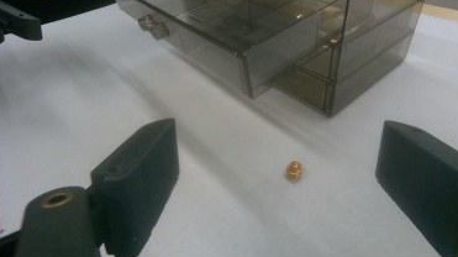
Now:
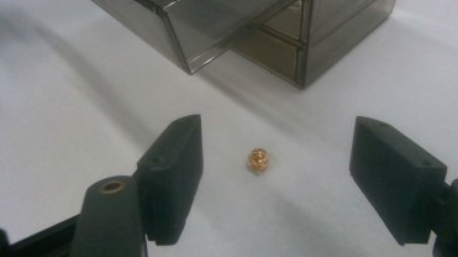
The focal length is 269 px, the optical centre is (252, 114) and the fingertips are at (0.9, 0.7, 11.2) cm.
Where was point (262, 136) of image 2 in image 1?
[295, 153]
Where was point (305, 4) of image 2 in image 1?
[334, 50]
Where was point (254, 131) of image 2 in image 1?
[289, 149]
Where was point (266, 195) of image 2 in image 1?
[301, 200]
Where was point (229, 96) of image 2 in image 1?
[268, 121]
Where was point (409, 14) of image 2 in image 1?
[421, 59]
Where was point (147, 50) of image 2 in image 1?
[198, 82]
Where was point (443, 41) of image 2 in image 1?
[451, 82]
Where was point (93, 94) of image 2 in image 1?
[155, 115]
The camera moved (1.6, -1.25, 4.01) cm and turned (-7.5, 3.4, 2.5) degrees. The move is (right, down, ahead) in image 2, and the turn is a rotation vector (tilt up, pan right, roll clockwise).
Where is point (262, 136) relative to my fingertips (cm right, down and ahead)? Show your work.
Same point in image 1: (295, 153)
Lens distortion: small
Corrected for the turn = (295, 153) rotated by (7.5, -3.4, -2.5) degrees = (279, 116)
Parallax in y = 116 − 136 = -20 px
Pixels from centre = 116 − 114 = 2 px
Depth = (focal length × move down − pixels from centre × move ahead) / parallax = (269 × (-1.25) − 2 × 4.01) / (-20) = (-336.25 − 8.02) / (-20) = -344.27 / (-20) = 17.2 cm
Right of the camera = (x − centre x) × depth / focal length = (262 − 252) × 17.2 / 269 = 0.6 cm
Down from the camera = (y − centre y) × depth / focal length = (136 − 114) × 17.2 / 269 = 1.4 cm
Offset = (right, down, depth) − fingertips = (0.6, 1.4, 17.2) − (0.9, 0.7, 11.2) = (-0.3, 0.7, 6.0) cm
Would closing now pinch that exact spot? no
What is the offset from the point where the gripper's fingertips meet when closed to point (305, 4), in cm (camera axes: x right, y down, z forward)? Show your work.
Same point in image 1: (334, 50)
Lens distortion: small
Corrected for the turn = (334, 50) rotated by (7.5, -3.4, -2.5) degrees = (316, 9)
Parallax in x = 316 − 305 = 11 px
Pixels from centre = 316 − 252 = 64 px
Depth = (focal length × move right − pixels from centre × move ahead) / parallax = (269 × 1.6 − 64 × 4.01) / 11 = (430.4 − 256.64) / 11 = 173.76 / 11 = 15.8 cm
Right of the camera = (x − centre x) × depth / focal length = (305 − 252) × 15.8 / 269 = 3.1 cm
Down from the camera = (y − centre y) × depth / focal length = (4 − 114) × 15.8 / 269 = -6.5 cm
Offset = (right, down, depth) − fingertips = (3.1, -6.5, 15.8) − (0.9, 0.7, 11.2) = (2.2, -7.2, 4.6) cm
Would closing now pinch that exact spot? no
